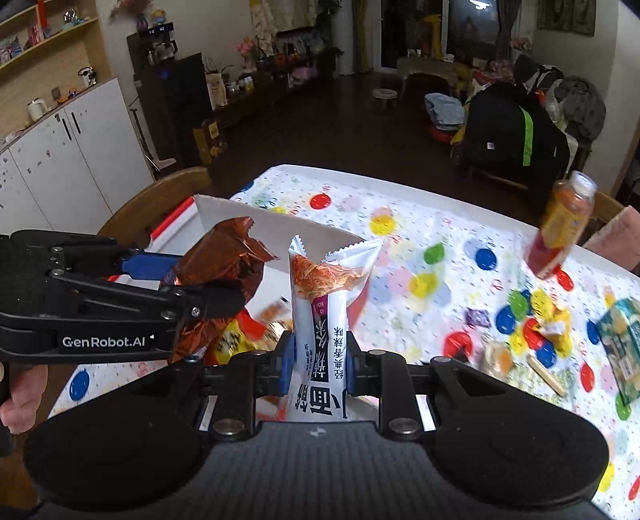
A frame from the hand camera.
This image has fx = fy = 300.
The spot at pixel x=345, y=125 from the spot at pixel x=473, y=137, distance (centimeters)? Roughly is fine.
Estimated: 133 centimeters.
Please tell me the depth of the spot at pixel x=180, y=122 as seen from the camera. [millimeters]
Roughly 1894 millimeters from the viewpoint.
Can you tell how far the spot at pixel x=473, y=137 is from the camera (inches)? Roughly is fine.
Somewhere near 59 inches.
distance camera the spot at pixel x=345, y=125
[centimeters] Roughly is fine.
I'd say 252 centimeters.
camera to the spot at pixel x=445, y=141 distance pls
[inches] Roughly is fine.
Close to 84 inches.
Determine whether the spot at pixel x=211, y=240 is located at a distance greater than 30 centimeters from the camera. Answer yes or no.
no
